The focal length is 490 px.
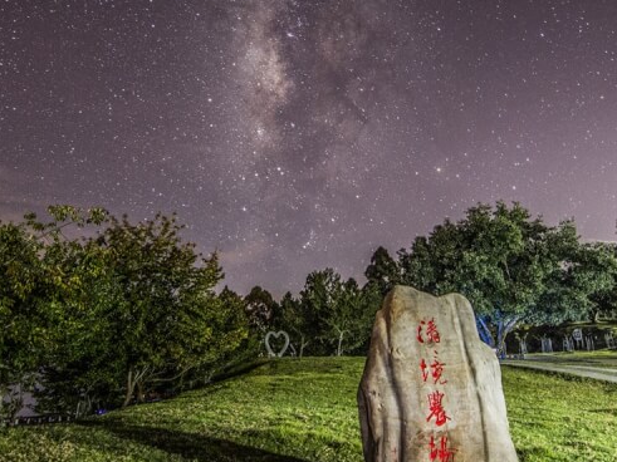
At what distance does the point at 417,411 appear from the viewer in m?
8.35

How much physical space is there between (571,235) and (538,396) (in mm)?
22755

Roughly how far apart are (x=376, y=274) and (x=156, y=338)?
2182 inches

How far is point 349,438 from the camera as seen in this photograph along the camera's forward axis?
13.8m

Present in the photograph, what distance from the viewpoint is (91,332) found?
22.0 meters

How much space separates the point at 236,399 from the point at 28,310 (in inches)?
405

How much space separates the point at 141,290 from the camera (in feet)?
86.0

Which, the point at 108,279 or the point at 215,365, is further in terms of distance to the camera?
the point at 215,365

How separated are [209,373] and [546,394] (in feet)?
86.2

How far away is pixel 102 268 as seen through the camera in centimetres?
1581

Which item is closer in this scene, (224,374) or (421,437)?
(421,437)

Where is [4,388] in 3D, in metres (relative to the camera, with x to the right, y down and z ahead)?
(-15.69, 8.13, 25.18)

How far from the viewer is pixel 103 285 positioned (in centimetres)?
2263

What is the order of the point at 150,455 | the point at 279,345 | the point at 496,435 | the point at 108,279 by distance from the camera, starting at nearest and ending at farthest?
the point at 496,435 < the point at 150,455 < the point at 108,279 < the point at 279,345

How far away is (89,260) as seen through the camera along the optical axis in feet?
51.9

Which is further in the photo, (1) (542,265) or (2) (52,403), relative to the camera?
(1) (542,265)

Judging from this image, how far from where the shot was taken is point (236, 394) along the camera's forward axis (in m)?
23.5

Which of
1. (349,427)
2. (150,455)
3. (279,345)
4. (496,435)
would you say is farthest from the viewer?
(279,345)

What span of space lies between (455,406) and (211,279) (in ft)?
69.6

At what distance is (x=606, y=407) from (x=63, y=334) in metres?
20.6

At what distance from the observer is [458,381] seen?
8447 millimetres

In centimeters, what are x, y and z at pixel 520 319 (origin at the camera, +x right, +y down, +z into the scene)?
(1777, 742, 4201)

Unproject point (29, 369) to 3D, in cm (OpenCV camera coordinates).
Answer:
(-1254, 623, 2193)
